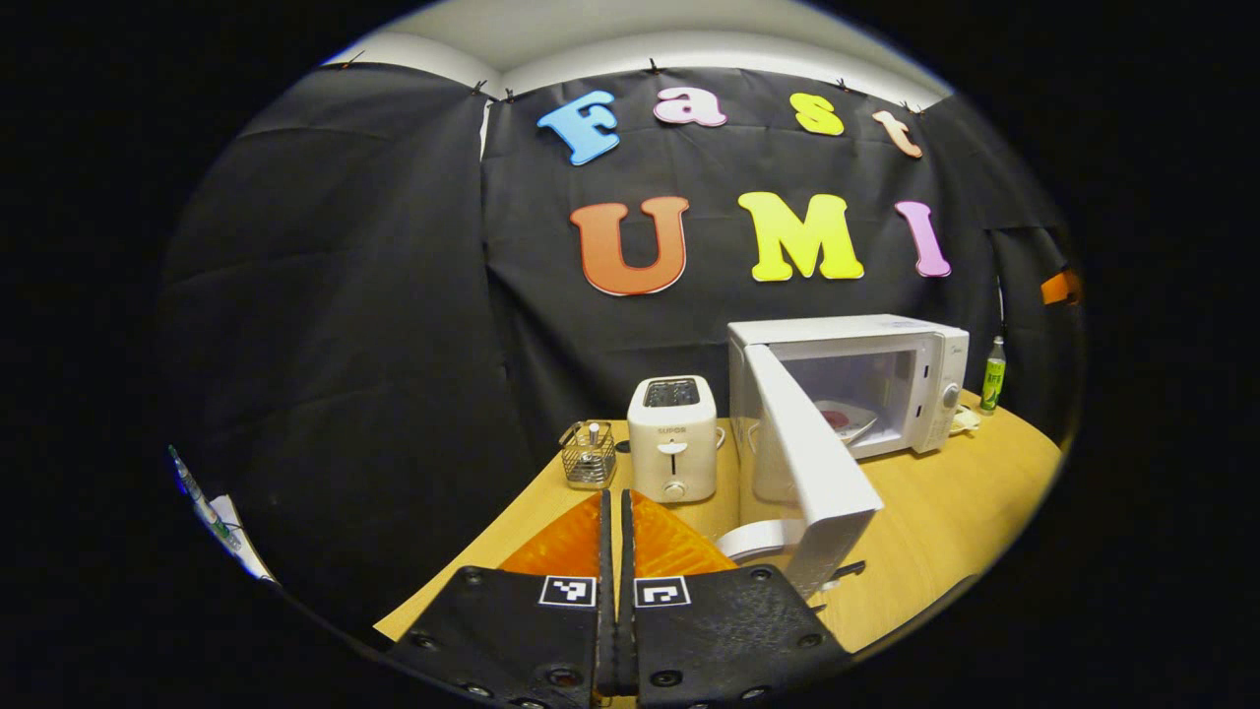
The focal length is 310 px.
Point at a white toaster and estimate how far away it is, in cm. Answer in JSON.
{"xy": [672, 438], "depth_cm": 36.5}
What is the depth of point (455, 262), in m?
0.645
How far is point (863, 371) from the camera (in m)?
0.480
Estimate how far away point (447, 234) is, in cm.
61.9
